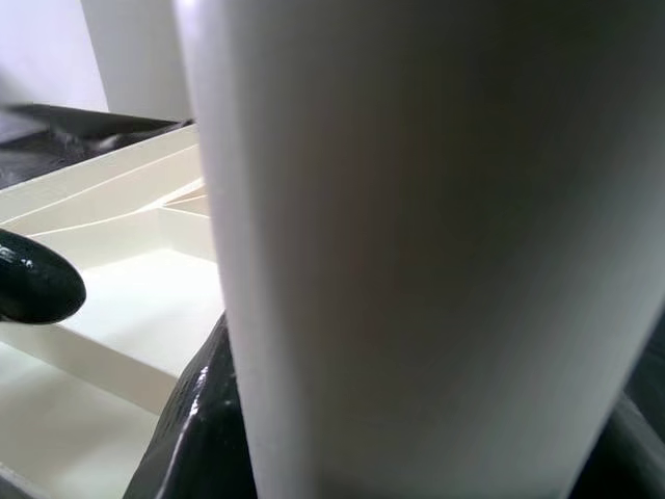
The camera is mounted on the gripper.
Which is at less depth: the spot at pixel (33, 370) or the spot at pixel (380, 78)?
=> spot at pixel (380, 78)
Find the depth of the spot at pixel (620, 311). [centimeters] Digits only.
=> 5.1
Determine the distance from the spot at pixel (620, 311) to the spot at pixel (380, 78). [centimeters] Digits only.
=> 4.0
